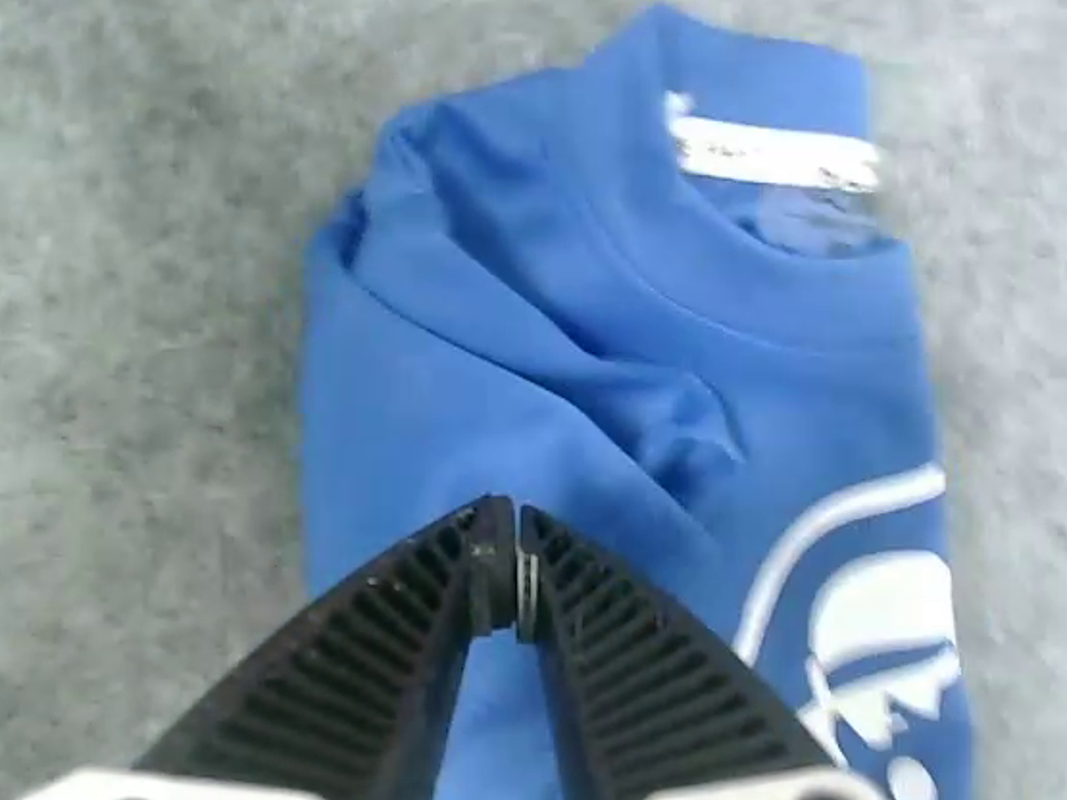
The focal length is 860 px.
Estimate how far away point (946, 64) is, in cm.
18.7
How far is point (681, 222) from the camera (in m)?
0.165
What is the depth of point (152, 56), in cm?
16.3
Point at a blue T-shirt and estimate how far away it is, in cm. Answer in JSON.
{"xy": [595, 306], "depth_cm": 16.6}
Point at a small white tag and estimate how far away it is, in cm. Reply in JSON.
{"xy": [714, 150], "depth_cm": 16.7}
